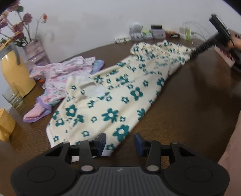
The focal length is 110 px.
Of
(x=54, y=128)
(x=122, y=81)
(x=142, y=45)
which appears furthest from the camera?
(x=142, y=45)

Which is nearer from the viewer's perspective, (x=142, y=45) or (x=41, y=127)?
(x=41, y=127)

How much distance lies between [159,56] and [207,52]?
0.358 meters

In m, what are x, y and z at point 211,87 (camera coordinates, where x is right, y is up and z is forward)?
(0.254, 0.060, 0.231)

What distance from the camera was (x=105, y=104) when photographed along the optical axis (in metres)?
0.219

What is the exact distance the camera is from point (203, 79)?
0.858ft

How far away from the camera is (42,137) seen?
0.722ft

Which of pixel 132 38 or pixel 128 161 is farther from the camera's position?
pixel 132 38

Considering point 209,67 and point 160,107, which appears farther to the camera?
point 209,67

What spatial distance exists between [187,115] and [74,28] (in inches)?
30.55

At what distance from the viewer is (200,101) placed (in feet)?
0.688

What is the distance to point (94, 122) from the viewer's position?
0.645ft

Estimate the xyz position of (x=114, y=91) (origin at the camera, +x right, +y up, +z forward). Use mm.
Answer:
(-12, 37, 239)

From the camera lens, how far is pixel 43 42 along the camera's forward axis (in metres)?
0.537

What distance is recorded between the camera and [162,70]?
0.273 m

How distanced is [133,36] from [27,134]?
77.9 centimetres

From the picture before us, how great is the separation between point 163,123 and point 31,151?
1.006 ft

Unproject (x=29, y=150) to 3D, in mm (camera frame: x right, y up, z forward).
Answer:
(-228, -102, 199)

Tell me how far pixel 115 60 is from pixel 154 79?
0.800ft

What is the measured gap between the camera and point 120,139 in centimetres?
18.0

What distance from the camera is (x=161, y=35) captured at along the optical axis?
0.627m

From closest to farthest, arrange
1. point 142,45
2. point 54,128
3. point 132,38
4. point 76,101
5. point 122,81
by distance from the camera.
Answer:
1. point 54,128
2. point 76,101
3. point 122,81
4. point 142,45
5. point 132,38

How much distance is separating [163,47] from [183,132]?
0.374 m
